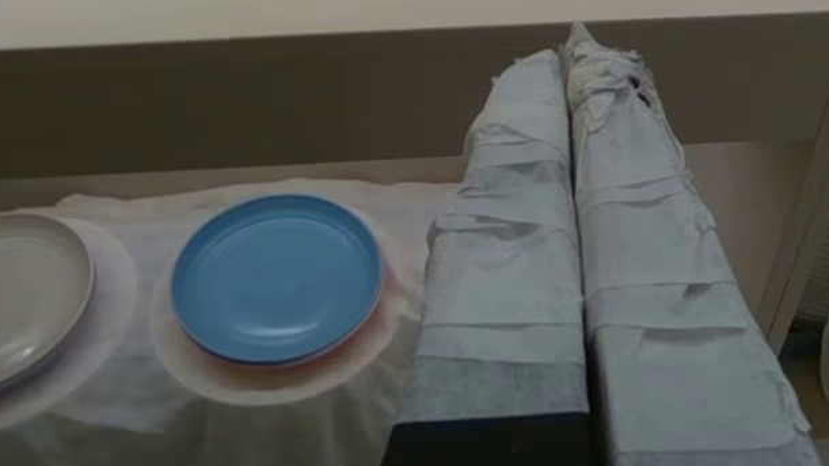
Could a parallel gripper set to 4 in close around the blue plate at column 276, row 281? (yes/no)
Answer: No
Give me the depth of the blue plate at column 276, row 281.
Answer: About 833 mm
